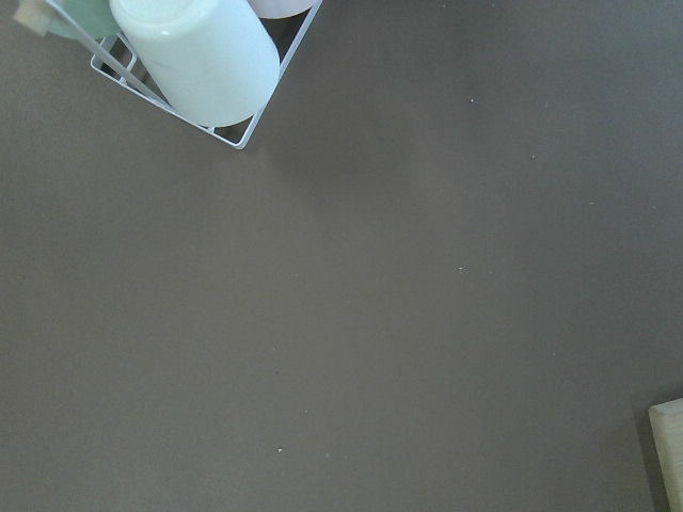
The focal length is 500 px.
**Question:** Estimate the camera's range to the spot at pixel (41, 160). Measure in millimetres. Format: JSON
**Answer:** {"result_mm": 393}

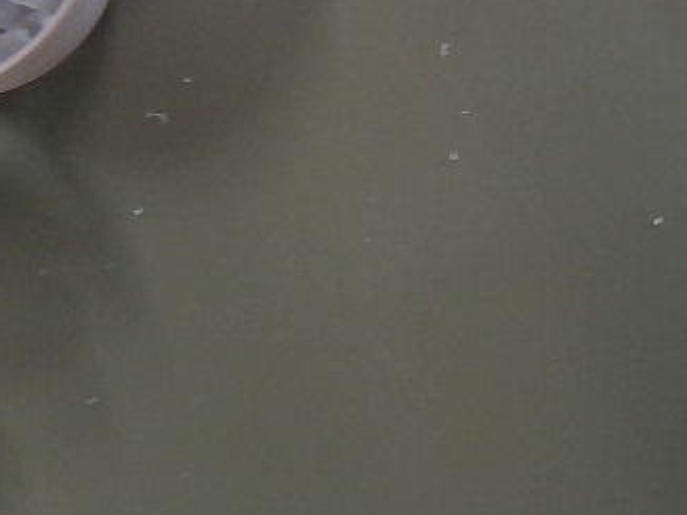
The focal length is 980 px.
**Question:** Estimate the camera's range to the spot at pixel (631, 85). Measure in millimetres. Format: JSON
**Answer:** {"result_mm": 504}

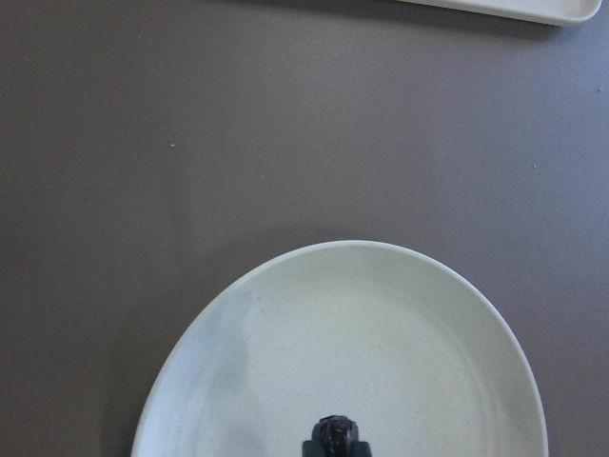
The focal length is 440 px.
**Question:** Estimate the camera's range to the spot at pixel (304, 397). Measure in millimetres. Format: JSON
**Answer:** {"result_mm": 220}

